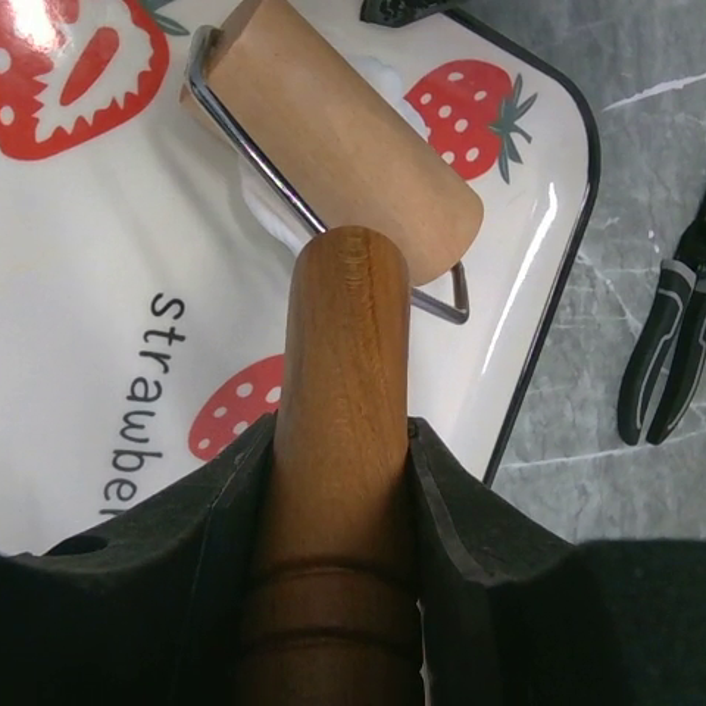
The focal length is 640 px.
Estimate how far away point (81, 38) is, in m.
0.18
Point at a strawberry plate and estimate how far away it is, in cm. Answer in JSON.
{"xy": [9, 344], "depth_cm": 19.3}
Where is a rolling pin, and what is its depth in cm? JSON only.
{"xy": [330, 617], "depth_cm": 9.8}
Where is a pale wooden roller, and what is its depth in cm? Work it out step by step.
Location: (369, 175)
Edges: (294, 186), (381, 101)
Span in the image = √((381 − 294)² + (186 − 101)²) = 122 px
Actual span ≈ 3.6 cm
Depth = focal length × actual span ÷ span in the image = 640 × 3.6 ÷ 122 = 18.9 cm
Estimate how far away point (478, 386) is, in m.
0.29
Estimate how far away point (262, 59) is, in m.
0.17
